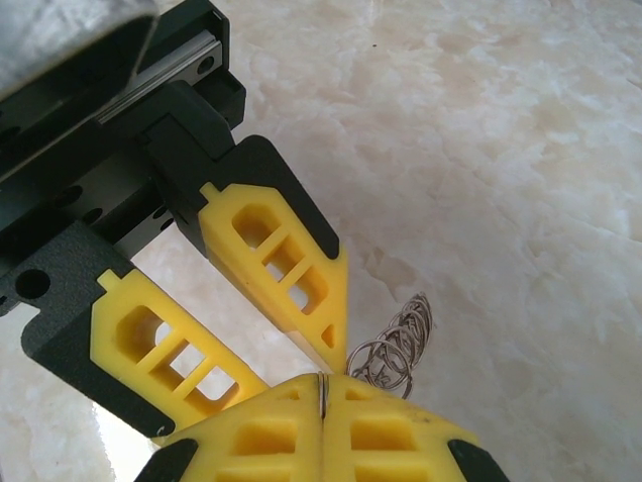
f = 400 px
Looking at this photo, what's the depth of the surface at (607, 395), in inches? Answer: 9.5 inches.
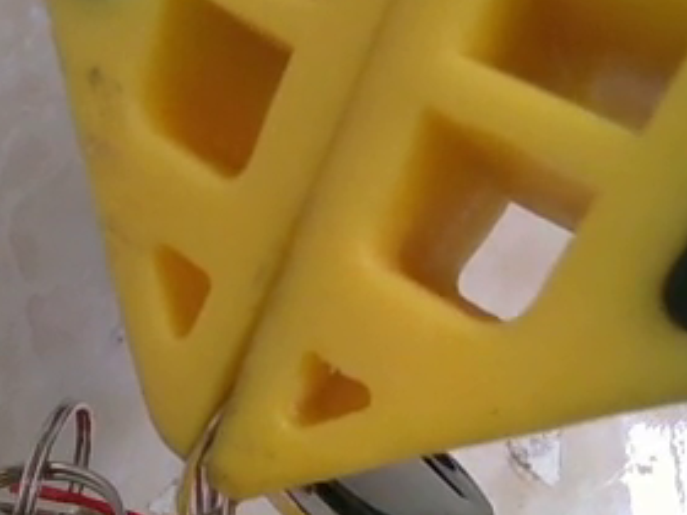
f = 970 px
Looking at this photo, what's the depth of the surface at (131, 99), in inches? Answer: 2.6 inches.
